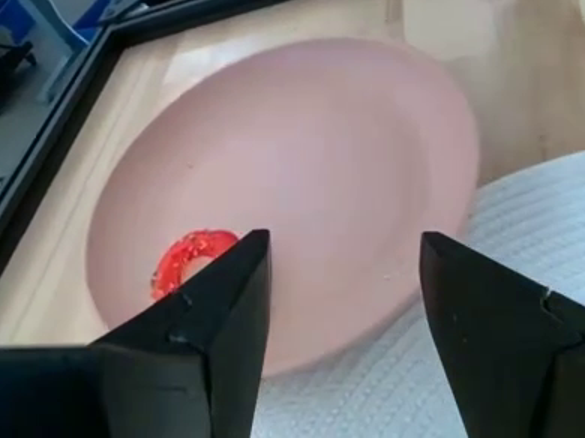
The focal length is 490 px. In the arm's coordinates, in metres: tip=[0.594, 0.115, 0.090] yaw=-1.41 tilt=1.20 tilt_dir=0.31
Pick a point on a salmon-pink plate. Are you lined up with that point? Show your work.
Salmon-pink plate: at (315, 146)
Where the gripper would land, going straight down: (423, 399)
Offset right in the image ≈ -0.032 m
Offset up in the image ≈ 0.134 m
Image right, in the arm's axes = (cos(yaw), sin(yaw)) = (cos(-1.41), sin(-1.41)) = (0.160, -0.987)
Image up, in the arm's axes = (-sin(yaw), cos(yaw)) = (0.987, 0.160)
Move = offset right × image right + offset up × image up = -0.032 × (0.160, -0.987) + 0.134 × (0.987, 0.160) = (0.127, 0.053) m
Goal = tip + move = (0.594, 0.115) + (0.127, 0.053) = (0.721, 0.168) m
Length of the move = √(0.127² + 0.053²) = 0.138 m
Lined up (within 0.02 m)? 0.138 ≥ 0.02, so no
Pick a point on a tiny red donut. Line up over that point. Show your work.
Tiny red donut: at (204, 243)
Where the gripper would land, going straight down: (423, 399)
Offset right in the image ≈ -0.080 m
Offset up in the image ≈ 0.070 m
Image right, in the arm's axes = (cos(yaw), sin(yaw)) = (cos(-1.41), sin(-1.41)) = (0.160, -0.987)
Image up, in the arm's axes = (-sin(yaw), cos(yaw)) = (0.987, 0.160)
Move = offset right × image right + offset up × image up = -0.080 × (0.160, -0.987) + 0.070 × (0.987, 0.160) = (0.056, 0.090) m
Goal = tip + move = (0.594, 0.115) + (0.056, 0.090) = (0.650, 0.205) m
Length of the move = √(0.056² + 0.090²) = 0.106 m
Already lined up (within 0.02 m)? 0.106 ≥ 0.02, so no
